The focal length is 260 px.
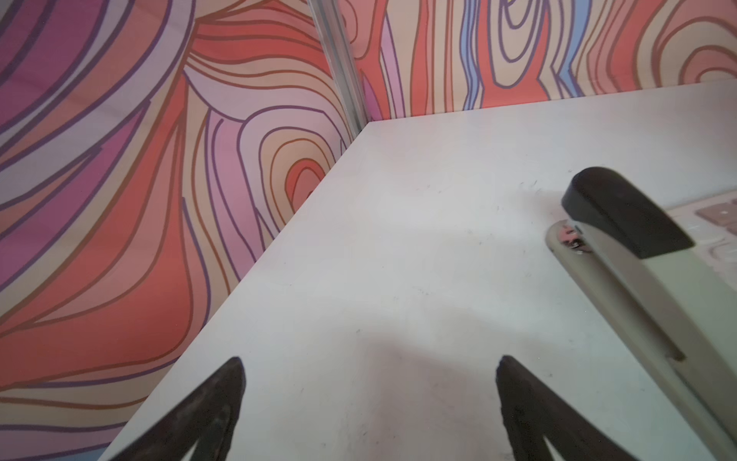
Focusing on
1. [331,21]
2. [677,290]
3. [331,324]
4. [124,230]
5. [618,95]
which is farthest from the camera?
[331,21]

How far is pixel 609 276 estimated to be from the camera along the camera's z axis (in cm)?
16.5

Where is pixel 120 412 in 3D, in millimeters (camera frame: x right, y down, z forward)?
(-241, 167, 248)

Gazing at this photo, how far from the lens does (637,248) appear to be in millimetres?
132

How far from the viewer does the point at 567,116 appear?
0.32 metres

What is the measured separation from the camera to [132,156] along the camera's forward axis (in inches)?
9.67

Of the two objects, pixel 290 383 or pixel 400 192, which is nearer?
pixel 290 383

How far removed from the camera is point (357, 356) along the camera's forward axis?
192 mm

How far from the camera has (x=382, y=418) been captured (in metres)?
0.16

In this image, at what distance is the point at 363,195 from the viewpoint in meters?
0.34

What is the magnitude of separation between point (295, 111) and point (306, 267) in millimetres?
255

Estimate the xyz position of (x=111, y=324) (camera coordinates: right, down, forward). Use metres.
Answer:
(-0.242, 0.085, 0.240)

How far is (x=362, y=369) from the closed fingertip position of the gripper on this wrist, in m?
0.10

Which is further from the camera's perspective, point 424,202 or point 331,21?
point 331,21

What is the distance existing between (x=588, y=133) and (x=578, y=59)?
13.1 centimetres

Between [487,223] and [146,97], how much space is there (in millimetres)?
348

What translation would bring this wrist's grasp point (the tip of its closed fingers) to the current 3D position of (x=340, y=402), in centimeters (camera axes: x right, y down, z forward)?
(-2.0, 6.0, 8.0)

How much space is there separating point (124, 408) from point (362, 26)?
0.56 m

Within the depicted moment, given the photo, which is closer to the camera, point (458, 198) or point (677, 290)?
point (677, 290)

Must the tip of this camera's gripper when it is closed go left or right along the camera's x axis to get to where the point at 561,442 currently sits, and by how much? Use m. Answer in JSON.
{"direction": "right", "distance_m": 0.048}

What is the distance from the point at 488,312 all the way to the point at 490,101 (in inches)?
14.00

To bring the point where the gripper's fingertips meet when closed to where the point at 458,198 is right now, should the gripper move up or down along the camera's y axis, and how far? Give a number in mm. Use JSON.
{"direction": "up", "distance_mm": 79}

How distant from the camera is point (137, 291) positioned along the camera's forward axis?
25.4 cm

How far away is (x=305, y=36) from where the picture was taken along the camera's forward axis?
1.345ft

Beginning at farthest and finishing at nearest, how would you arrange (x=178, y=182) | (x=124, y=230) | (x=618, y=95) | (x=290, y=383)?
(x=618, y=95) → (x=178, y=182) → (x=124, y=230) → (x=290, y=383)

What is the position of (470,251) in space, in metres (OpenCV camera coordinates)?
(0.087, 0.020, 0.225)

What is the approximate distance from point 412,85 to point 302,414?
467mm
